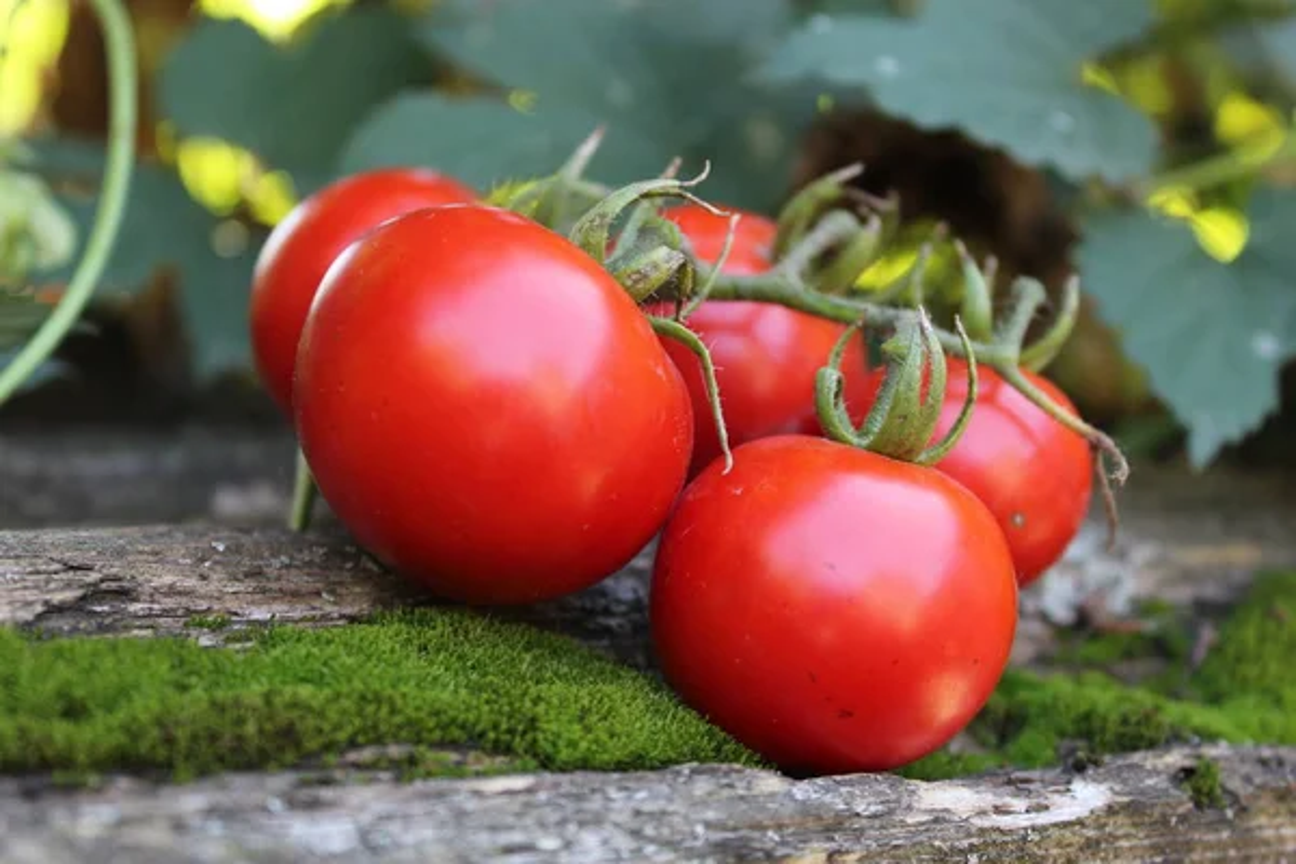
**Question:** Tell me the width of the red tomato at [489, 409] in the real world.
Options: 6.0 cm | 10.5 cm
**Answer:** 6.0 cm

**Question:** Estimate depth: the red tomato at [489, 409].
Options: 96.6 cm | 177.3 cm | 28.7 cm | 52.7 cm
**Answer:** 28.7 cm

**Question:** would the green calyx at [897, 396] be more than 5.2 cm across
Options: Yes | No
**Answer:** No

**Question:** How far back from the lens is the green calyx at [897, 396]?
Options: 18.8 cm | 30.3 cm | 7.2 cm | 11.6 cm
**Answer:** 30.3 cm

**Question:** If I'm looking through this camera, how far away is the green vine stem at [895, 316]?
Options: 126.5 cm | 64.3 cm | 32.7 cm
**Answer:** 32.7 cm

